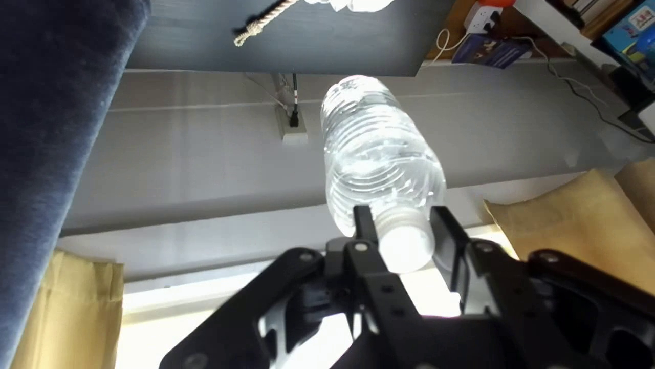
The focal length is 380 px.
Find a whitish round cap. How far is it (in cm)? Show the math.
Position in the image: (408, 250)
Edges: (400, 206), (411, 271)
Size in the image = √((411 - 400)² + (271 - 206)²) = 66 px
True size ≈ 2.8 cm
Distance = focal length × true size / size in the image = 380 × 2.8 / 66 = 16.1 cm
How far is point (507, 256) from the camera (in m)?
0.118
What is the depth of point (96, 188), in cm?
84.1
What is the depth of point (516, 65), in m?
1.606
